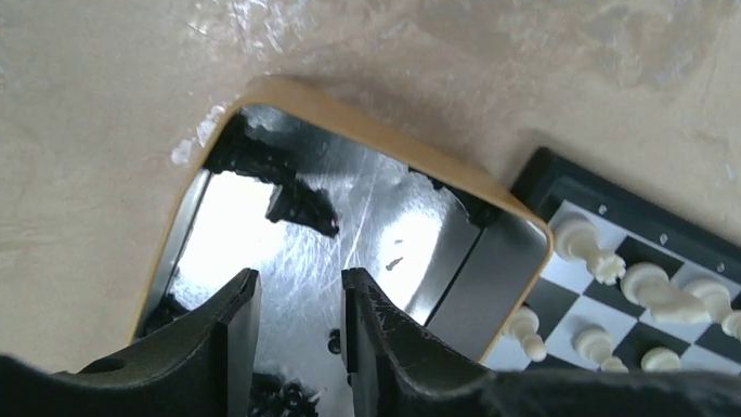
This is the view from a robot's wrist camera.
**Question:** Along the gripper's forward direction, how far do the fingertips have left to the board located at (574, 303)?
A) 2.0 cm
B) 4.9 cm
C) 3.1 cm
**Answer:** A

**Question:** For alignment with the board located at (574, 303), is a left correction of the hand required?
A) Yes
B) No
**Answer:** B

